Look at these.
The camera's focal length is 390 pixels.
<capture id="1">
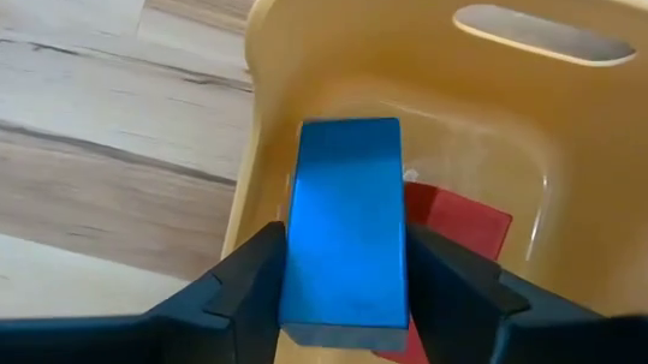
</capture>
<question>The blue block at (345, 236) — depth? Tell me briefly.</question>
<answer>Looks like 0.093 m.</answer>
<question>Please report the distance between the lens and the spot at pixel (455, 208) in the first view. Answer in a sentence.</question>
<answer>It's 0.133 m away.</answer>
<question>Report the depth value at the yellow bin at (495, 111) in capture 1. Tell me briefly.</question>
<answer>0.155 m.</answer>
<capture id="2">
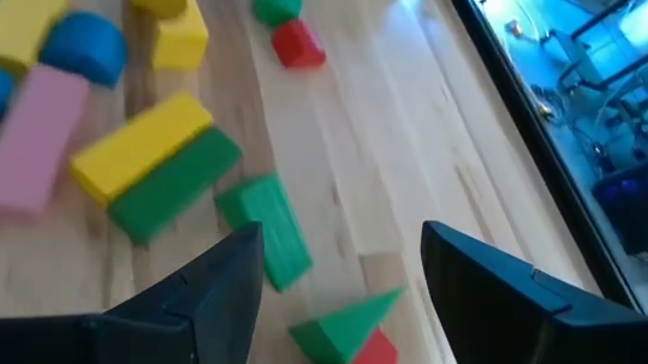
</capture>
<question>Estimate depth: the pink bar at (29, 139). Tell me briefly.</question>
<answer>Roughly 0.167 m.</answer>
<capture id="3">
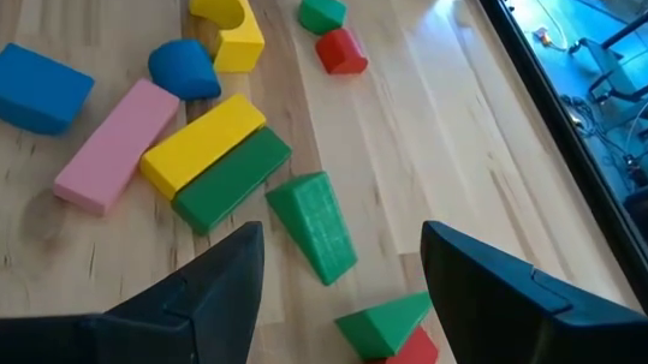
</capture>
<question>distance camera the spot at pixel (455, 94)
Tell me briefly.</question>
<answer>About 0.391 m from the camera.</answer>
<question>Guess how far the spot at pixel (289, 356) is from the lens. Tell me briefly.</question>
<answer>0.197 m, roughly.</answer>
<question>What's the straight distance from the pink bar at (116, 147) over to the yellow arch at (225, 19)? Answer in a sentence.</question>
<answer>I'd say 0.128 m.</answer>
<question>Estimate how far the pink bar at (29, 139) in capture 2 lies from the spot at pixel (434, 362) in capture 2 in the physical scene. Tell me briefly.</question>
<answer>Best guess: 0.251 m.</answer>
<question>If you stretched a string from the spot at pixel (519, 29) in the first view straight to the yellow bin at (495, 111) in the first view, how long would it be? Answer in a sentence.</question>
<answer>It comes to 0.042 m.</answer>
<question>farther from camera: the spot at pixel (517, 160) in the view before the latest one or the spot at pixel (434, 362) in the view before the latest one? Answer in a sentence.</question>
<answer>My answer is the spot at pixel (517, 160) in the view before the latest one.</answer>
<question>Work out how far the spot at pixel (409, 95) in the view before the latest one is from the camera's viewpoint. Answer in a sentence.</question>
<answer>The camera is 0.366 m from the spot at pixel (409, 95) in the view before the latest one.</answer>
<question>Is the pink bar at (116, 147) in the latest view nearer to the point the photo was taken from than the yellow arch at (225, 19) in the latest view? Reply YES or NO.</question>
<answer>YES</answer>
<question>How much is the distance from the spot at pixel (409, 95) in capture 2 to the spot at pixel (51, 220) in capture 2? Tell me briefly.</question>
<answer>About 0.298 m apart.</answer>
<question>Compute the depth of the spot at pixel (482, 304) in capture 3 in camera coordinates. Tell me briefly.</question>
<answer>Somewhere near 0.077 m.</answer>
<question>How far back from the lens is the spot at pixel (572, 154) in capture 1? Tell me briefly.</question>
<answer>Close to 0.153 m.</answer>
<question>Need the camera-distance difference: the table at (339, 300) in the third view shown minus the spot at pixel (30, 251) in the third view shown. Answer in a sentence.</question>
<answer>My estimate is 0.063 m.</answer>
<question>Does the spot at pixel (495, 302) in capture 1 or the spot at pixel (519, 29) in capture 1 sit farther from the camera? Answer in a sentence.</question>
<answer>I think the spot at pixel (519, 29) in capture 1.</answer>
